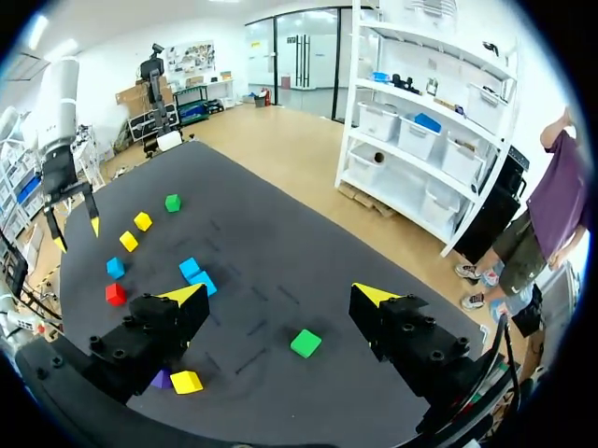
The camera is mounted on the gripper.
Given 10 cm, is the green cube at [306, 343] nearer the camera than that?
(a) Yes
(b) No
b
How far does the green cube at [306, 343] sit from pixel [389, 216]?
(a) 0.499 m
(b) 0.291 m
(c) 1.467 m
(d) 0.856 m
c
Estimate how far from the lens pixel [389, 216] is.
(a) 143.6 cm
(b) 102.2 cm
a
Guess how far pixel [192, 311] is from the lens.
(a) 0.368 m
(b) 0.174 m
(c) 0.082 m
c
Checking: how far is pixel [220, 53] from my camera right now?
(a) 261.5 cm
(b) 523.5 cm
a
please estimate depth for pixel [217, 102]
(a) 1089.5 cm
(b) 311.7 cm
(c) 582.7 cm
b
